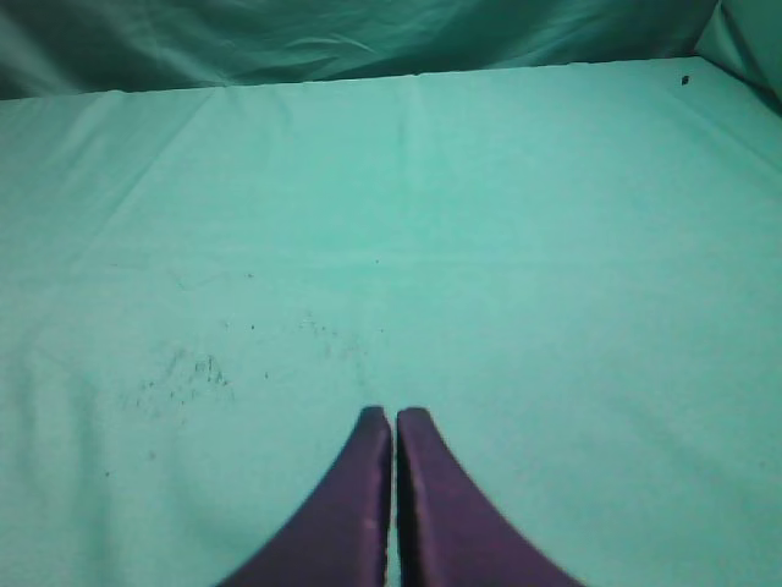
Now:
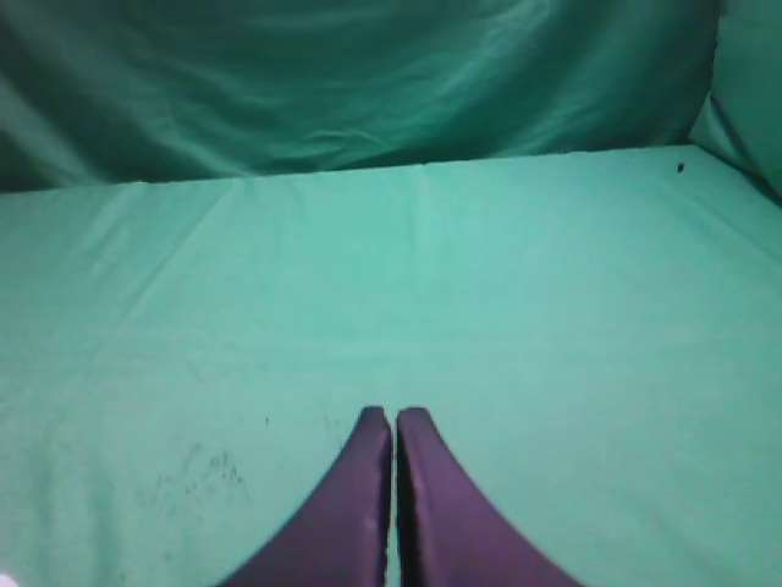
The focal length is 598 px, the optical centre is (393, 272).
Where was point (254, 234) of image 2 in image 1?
[238, 144]
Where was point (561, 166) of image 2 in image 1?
[560, 78]
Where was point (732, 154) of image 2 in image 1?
[739, 66]
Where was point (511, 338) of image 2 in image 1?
[503, 248]
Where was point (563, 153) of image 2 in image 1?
[563, 65]
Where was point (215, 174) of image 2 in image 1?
[196, 83]
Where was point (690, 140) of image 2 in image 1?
[697, 51]
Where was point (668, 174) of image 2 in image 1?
[672, 86]
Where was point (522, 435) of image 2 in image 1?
[512, 342]
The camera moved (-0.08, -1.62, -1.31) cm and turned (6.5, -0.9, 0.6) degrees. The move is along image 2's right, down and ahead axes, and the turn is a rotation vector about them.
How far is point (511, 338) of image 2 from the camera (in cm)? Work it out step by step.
Match in image 1: (503, 248)
Lens distortion: small
With the camera's turn undone = (503, 248) rotated by (-6.5, 0.9, -0.6) degrees = (513, 315)
Disparity in y = 315 - 338 = -23 px
Pixels from centre = 315 - 272 = 43 px
Depth = (focal length * move down - pixels from centre * move ahead) / disparity = (598 * (-1.62) - 43 * (-1.31)) / (-23) = (-968.76 - (-56.33)) / (-23) = -912.43 / (-23) = 39.7 cm
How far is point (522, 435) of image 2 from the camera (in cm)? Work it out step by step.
Match in image 1: (512, 342)
Lens distortion: small
With the camera's turn undone = (512, 342) rotated by (-6.5, 0.9, -0.6) degrees = (525, 411)
Disparity in y = 411 - 435 = -24 px
Pixels from centre = 411 - 272 = 139 px
Depth = (focal length * move down - pixels from centre * move ahead) / disparity = (598 * (-1.62) - 139 * (-1.31)) / (-24) = (-968.76 - (-182.09)) / (-24) = -786.67 / (-24) = 32.8 cm
